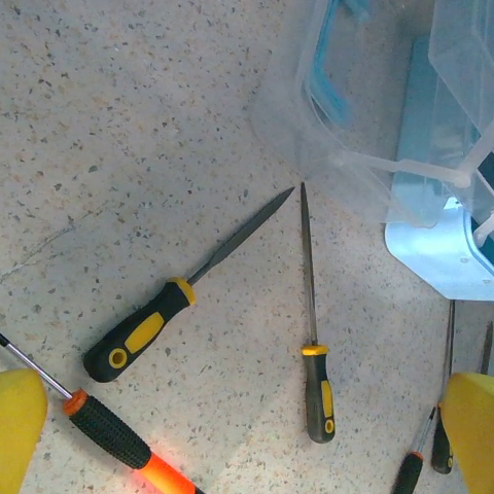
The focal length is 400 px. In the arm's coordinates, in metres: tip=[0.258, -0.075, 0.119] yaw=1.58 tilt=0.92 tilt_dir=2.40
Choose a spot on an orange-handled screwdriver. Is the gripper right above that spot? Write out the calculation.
Orange-handled screwdriver: pixel (113, 438)
Going straight down, the gripper lands at: (81, 353)
Gap right in the image ~ 0.014 m
Gap up in the image ~ -0.036 m
Image right, in the arm's axes = (cos(yaw), sin(yaw)) = (cos(1.58), sin(1.58)) = (-0.009, 1.000)
Image up, in the arm's axes = (-sin(yaw), cos(yaw)) = (-1.000, -0.009)
Move = gap right * image right + gap up * image up = 0.014 * (-0.009, 1.000) + (-0.036) * (-1.000, -0.009) = (0.036, 0.014) m
Goal = tip + move = (0.258, -0.075) + (0.036, 0.014) = (0.294, -0.061) m
Length of the move = sqrt(0.036**2 + 0.014**2) = 0.039 m
Lined up (within 0.02 m)? 0.039 >= 0.02, so no
